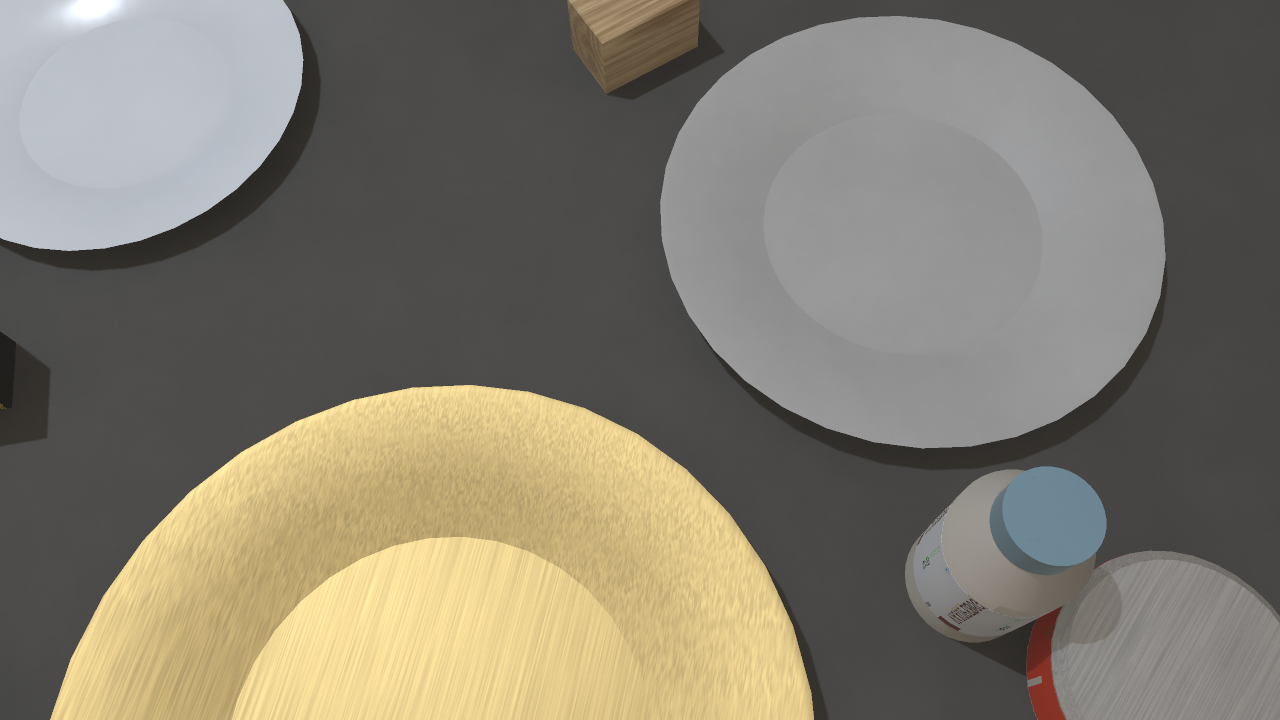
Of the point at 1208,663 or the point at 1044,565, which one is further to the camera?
the point at 1208,663

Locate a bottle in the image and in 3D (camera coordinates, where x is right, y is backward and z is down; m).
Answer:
[1006, 552], at (0.110, -0.306, 0.058)

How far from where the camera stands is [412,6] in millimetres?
506

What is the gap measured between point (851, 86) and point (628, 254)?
0.429 feet

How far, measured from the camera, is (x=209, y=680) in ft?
1.224

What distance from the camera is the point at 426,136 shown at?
0.475 metres

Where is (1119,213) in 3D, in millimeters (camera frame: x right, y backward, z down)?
(203, -434, -62)

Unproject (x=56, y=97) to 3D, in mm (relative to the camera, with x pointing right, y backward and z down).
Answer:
(-276, -484, -124)

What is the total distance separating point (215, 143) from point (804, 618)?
33.2cm

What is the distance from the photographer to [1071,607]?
35.1cm

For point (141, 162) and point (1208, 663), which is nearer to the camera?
point (1208, 663)

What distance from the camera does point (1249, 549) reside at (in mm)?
390

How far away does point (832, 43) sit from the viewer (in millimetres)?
471

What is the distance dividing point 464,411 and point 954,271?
214mm

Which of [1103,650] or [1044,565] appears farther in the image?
[1103,650]

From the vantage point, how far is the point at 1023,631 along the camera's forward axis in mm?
380

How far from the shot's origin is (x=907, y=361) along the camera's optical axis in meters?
0.418

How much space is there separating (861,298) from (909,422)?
2.44 inches
